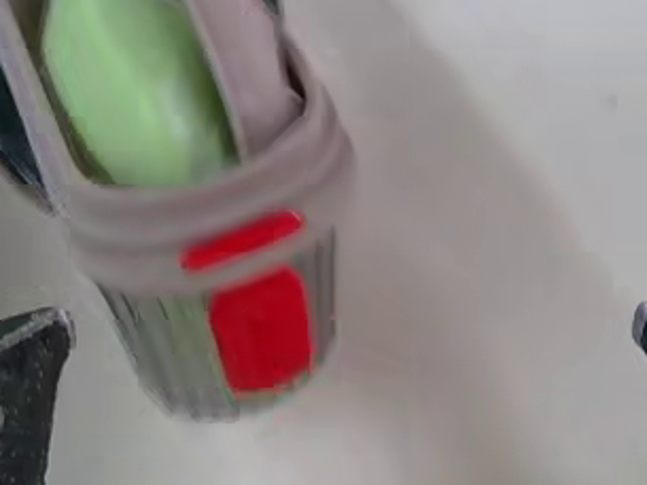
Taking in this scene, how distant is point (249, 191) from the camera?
4.42 inches

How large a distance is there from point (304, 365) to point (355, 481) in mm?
58

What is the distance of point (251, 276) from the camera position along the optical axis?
115mm

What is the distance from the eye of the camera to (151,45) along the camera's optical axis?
0.121 m

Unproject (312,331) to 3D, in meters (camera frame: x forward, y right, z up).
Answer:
(0.129, -0.002, -0.014)

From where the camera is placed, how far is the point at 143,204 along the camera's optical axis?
0.365 feet

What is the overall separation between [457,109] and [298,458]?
0.126 m

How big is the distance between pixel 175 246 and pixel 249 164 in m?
0.015

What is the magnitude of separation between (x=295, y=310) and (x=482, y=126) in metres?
0.148

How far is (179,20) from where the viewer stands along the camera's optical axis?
124 mm

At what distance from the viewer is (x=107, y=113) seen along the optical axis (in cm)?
11.9

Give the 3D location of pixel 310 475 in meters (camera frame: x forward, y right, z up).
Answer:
(0.179, -0.003, -0.051)

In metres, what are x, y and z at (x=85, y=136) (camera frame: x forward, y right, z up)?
(0.121, -0.035, 0.016)

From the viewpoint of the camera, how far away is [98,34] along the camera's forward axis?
124 mm

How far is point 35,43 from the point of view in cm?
13.1

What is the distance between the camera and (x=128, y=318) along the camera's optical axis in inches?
4.87
